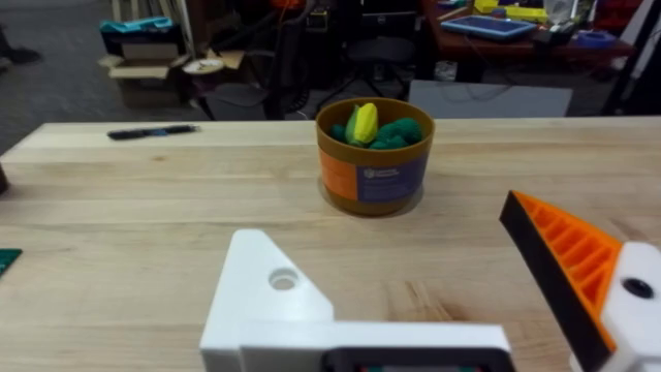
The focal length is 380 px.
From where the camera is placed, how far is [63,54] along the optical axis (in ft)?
12.294

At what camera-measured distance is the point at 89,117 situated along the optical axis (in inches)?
103.76

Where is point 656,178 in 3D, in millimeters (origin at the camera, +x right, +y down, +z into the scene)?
(446, -16, 510)

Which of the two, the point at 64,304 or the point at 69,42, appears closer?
the point at 64,304

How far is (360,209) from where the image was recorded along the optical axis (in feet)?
1.444

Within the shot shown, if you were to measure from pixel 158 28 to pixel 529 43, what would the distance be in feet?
8.536

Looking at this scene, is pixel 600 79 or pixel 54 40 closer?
pixel 600 79

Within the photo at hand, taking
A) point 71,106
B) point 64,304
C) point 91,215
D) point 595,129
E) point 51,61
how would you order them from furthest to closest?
point 51,61 > point 71,106 > point 595,129 > point 91,215 > point 64,304

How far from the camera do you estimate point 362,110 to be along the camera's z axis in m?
0.465

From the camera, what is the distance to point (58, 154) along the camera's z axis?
1.911 feet

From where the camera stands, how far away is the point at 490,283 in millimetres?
369

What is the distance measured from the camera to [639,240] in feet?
1.361

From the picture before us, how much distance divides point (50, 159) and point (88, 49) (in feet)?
13.617

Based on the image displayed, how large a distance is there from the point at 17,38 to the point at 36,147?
4.910 meters

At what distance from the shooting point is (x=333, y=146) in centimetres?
40.4

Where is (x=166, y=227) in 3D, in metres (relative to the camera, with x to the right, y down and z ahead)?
(-0.188, 0.044, 0.440)

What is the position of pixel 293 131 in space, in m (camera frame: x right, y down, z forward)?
(-0.057, -0.097, 0.631)

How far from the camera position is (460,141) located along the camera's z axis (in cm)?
59.8

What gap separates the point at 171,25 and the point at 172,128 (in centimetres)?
270.7

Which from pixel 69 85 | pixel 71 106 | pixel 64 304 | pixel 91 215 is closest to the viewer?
pixel 64 304

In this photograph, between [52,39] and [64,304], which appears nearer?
[64,304]

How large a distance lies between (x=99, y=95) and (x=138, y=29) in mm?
603

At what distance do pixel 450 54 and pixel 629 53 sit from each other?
0.626m
